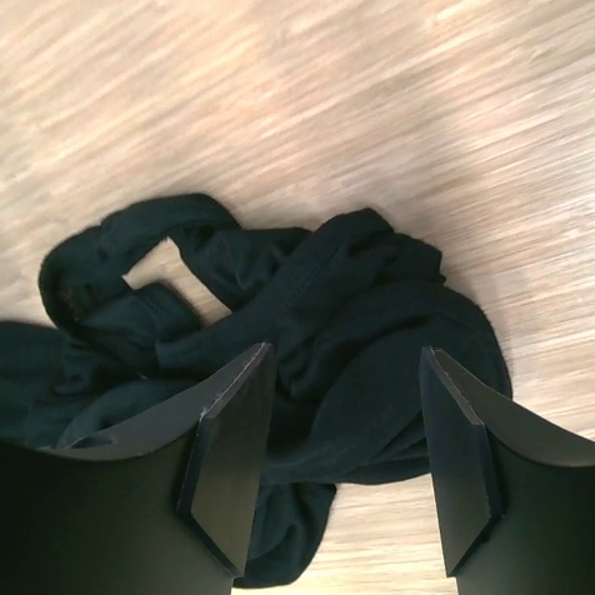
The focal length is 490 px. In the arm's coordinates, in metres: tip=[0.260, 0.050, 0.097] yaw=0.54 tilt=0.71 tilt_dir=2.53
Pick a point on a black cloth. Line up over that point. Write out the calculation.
Black cloth: at (346, 298)
Going straight down, the gripper lands at: (385, 318)
Gap right in the image: about -0.017 m
Gap up in the image: about 0.006 m
Image right, in the arm's axes = (cos(yaw), sin(yaw)) = (cos(0.54), sin(0.54)) = (0.858, 0.514)
Image up, in the arm's axes = (-sin(yaw), cos(yaw)) = (-0.514, 0.858)
Move = gap right * image right + gap up * image up = -0.017 * (0.858, 0.514) + 0.006 * (-0.514, 0.858) = (-0.018, -0.004) m
Goal = tip + move = (0.260, 0.050) + (-0.018, -0.004) = (0.242, 0.046) m
Length of the move = sqrt((-0.018)^2 + (-0.004)^2) = 0.018 m
Lined up already (within 0.02 m)? 0.018 < 0.02, so yes
